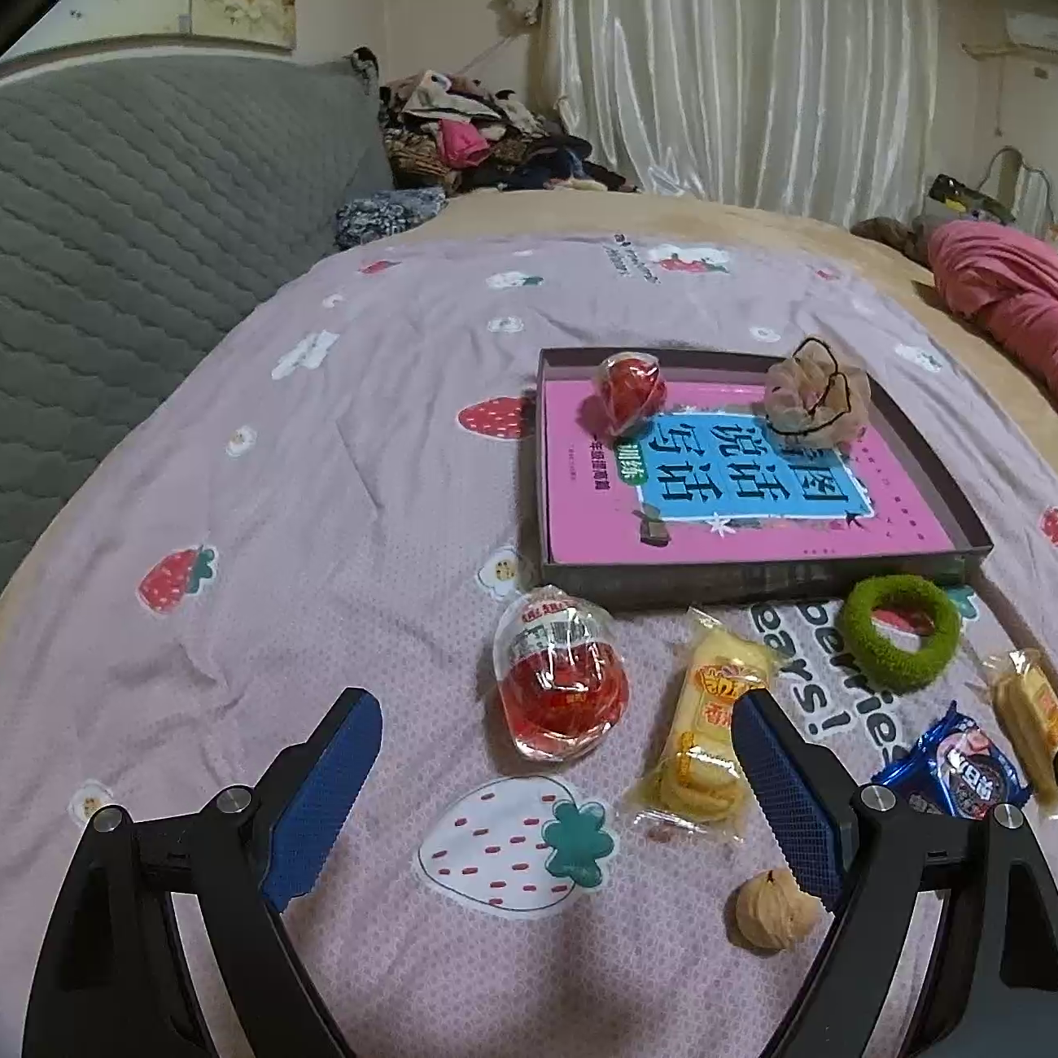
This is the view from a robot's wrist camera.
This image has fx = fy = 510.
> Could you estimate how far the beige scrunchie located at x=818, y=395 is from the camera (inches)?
Approx. 13.5 inches
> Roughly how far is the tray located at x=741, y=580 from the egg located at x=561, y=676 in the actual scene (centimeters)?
Approx. 12.0 centimeters
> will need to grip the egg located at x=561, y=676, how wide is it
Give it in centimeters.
Approx. 5.0 centimeters
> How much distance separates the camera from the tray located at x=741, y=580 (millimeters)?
Approx. 253 millimeters
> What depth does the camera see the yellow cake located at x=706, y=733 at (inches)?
Approx. 7.2 inches
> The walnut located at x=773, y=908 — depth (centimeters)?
Approx. 14.0 centimeters
